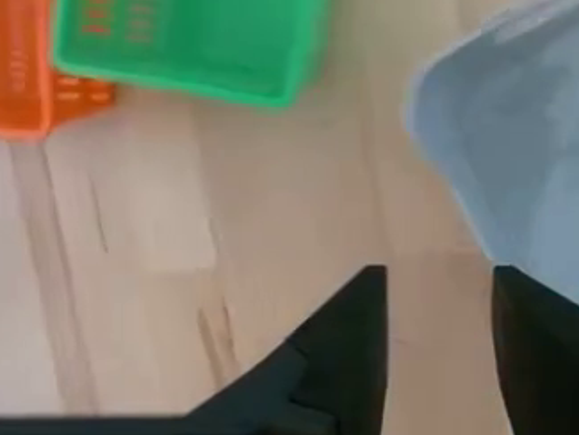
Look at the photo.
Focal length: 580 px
[INFO] depth of the point at x=266, y=213: 11.8 inches
[INFO] z offset the point at x=56, y=369 from the point at x=287, y=357: 11.8 inches
[INFO] distance camera to the point at x=127, y=172: 12.9 inches
[INFO] estimated 3D distance, the point at x=170, y=218 to the point at x=127, y=172: 1.3 inches
[INFO] farther item, the point at x=38, y=334 vs the point at x=426, y=412: The point at x=38, y=334
[INFO] depth of the point at x=170, y=218: 12.7 inches
